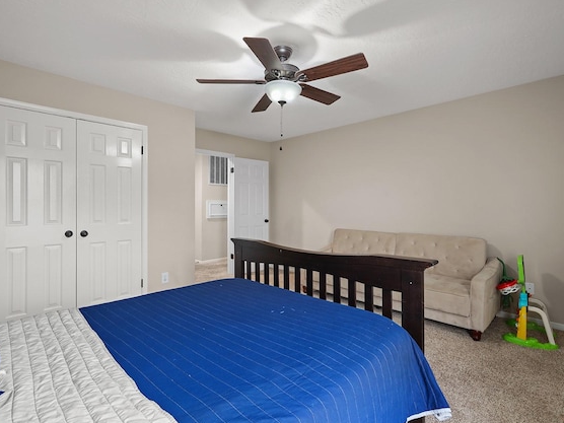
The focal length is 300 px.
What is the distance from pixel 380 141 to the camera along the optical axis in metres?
4.09

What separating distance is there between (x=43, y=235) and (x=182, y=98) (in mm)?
1916

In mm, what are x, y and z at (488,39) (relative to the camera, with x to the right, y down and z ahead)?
(1490, -1246, 2177)

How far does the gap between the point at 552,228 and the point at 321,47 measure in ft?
9.00

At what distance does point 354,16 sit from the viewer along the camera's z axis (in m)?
1.92

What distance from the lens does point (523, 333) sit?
103 inches

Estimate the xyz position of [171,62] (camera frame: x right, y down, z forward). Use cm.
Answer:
(-92, -125, 251)

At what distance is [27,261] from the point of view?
261cm

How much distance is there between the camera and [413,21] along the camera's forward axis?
1982mm

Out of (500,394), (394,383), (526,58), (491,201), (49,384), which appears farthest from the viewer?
(491,201)

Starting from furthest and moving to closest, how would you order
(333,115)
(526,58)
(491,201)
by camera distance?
(333,115) → (491,201) → (526,58)

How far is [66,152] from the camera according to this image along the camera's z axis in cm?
279

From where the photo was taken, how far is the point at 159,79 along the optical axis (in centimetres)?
284

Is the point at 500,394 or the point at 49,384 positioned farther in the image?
the point at 500,394

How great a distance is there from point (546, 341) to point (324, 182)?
316 centimetres

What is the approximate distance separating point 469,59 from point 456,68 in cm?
16

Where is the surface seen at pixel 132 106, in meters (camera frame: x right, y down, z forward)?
(-1.61, -1.14, 3.21)

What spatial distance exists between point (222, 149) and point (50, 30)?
9.48 feet

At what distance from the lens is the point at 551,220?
9.42 ft

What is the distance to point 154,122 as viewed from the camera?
133 inches

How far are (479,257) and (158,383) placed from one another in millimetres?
3252

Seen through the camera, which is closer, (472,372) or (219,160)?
(472,372)

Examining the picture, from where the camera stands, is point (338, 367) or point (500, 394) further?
point (500, 394)
